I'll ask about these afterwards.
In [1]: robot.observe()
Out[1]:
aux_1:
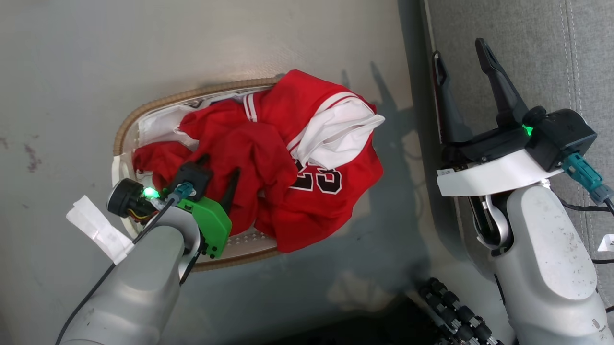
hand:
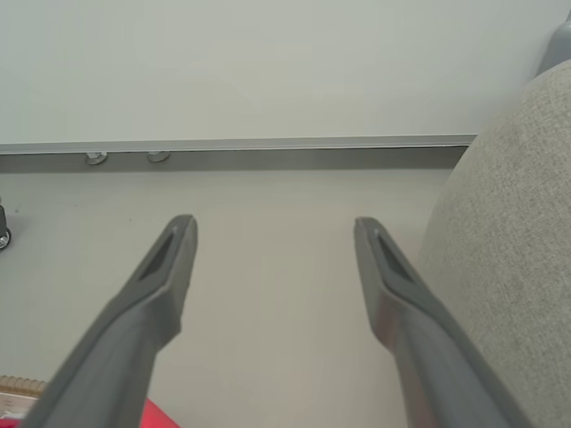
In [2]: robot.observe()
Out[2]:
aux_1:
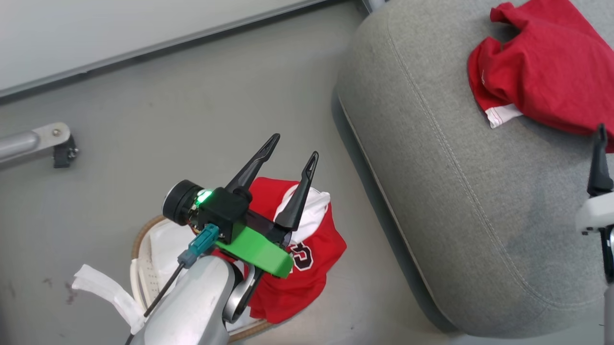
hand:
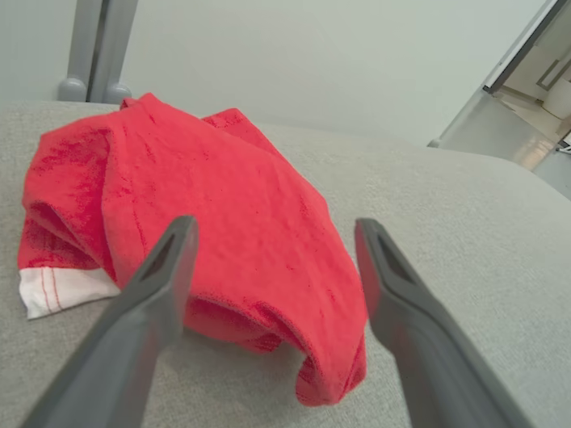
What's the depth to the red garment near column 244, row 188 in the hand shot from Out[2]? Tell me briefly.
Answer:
9.0 inches, roughly.
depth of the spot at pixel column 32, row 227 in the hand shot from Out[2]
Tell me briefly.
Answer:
I'd say 8.6 inches.
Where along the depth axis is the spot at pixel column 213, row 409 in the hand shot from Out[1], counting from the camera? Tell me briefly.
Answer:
Roughly 16.0 inches from the viewpoint.
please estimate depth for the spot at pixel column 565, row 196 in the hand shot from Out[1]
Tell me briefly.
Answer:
About 6.9 inches.
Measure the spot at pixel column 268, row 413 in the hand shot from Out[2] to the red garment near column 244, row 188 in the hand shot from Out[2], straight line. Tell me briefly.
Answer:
approx 4.8 inches
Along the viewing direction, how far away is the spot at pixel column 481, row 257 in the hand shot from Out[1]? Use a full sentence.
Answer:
The spot at pixel column 481, row 257 in the hand shot from Out[1] sits about 8.6 inches away.
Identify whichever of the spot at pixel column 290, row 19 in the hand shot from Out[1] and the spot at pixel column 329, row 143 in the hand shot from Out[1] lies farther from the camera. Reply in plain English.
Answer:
Probably the spot at pixel column 329, row 143 in the hand shot from Out[1].
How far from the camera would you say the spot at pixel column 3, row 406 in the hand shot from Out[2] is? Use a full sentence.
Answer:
The camera is 6.6 inches from the spot at pixel column 3, row 406 in the hand shot from Out[2].
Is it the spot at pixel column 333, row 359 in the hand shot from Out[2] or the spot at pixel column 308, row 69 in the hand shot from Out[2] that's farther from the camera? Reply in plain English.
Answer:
Probably the spot at pixel column 308, row 69 in the hand shot from Out[2].
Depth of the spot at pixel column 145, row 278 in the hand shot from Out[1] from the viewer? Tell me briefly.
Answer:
Looks like 3.4 inches.
